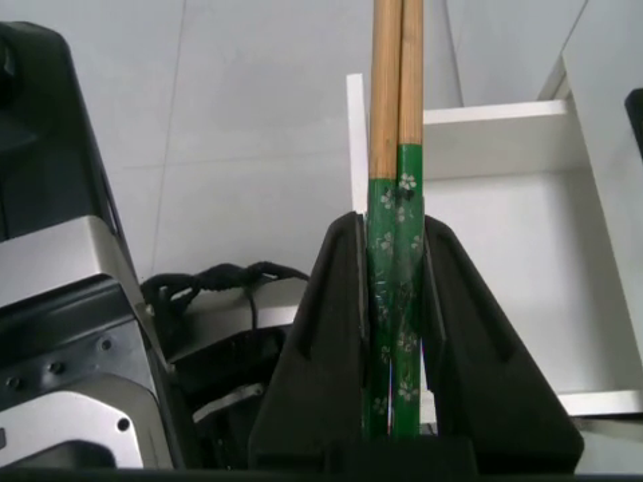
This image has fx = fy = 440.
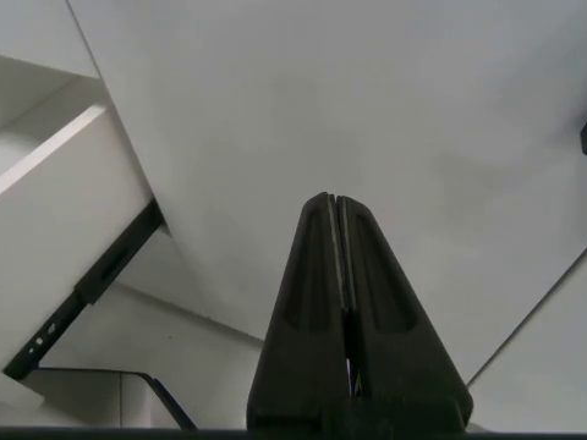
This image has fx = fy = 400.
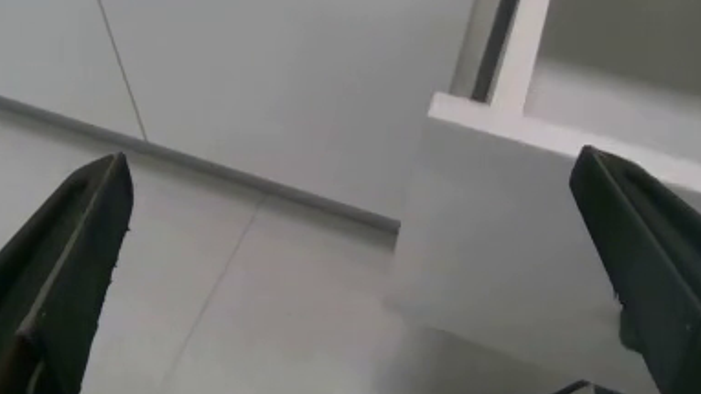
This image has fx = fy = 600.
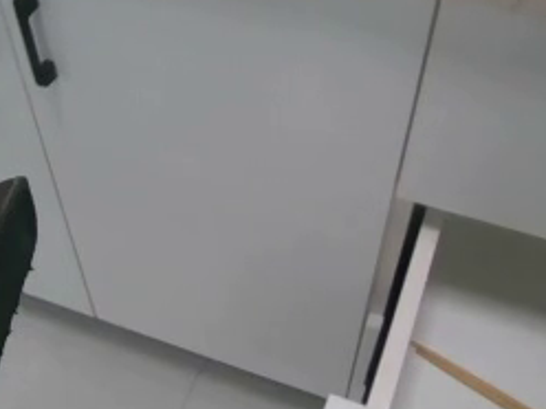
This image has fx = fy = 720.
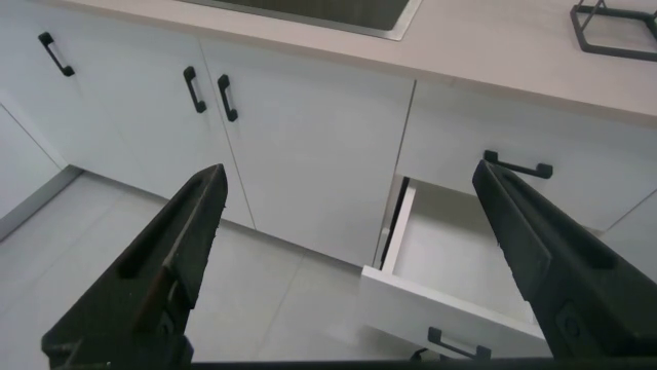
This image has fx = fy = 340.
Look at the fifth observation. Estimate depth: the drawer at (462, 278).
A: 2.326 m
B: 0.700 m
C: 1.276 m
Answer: B
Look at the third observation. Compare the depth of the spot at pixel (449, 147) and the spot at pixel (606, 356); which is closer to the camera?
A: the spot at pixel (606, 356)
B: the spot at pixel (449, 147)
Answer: B
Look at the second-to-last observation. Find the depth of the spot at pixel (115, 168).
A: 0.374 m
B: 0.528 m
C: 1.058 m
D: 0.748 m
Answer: D
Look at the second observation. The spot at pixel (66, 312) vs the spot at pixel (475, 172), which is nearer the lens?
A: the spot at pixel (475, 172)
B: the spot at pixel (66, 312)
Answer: A
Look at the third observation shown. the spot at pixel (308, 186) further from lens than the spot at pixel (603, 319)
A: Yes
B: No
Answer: A
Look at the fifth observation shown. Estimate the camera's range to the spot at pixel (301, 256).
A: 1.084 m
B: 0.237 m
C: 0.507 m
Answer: A
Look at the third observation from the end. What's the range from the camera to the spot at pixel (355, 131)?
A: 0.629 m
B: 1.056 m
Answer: A
